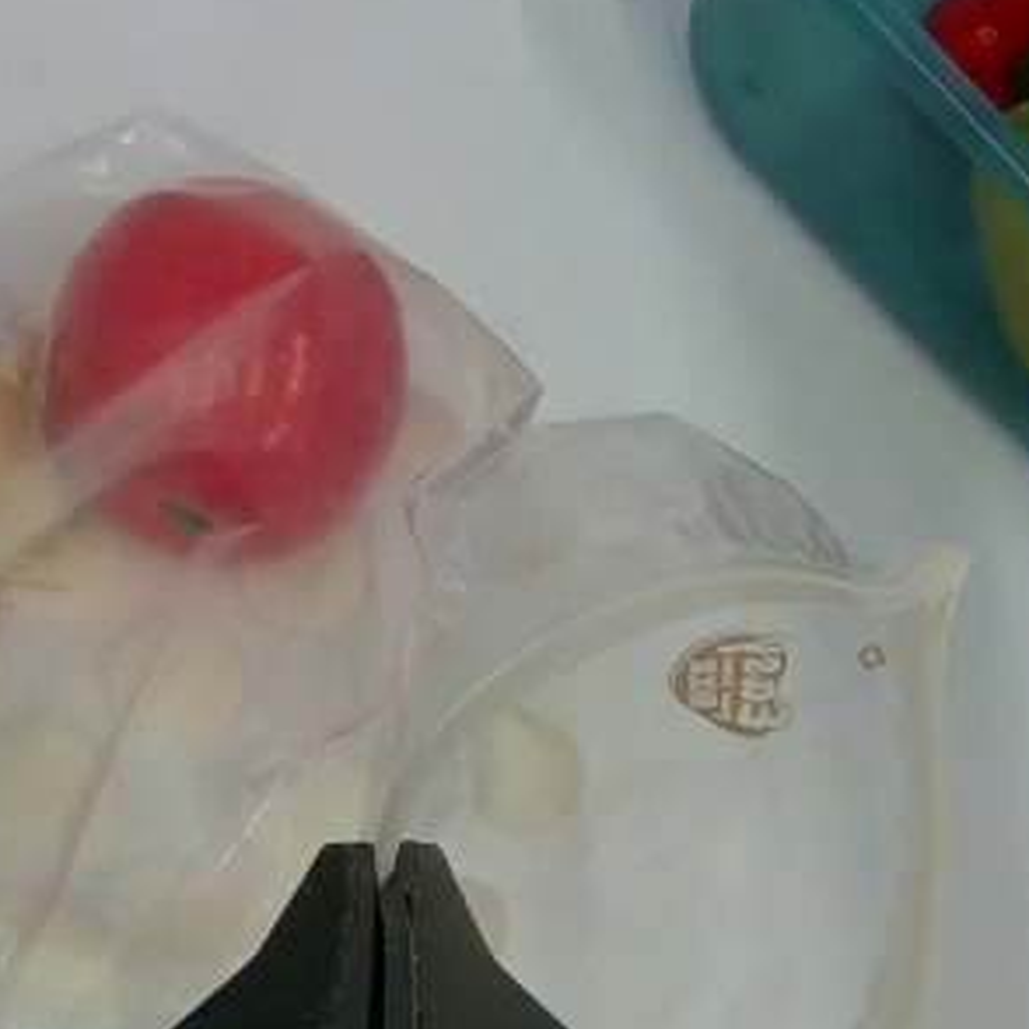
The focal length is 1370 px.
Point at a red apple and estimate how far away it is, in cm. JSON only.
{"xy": [225, 369], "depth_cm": 27.2}
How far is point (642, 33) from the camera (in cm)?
42.8
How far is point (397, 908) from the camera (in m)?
0.123
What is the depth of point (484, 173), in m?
0.391
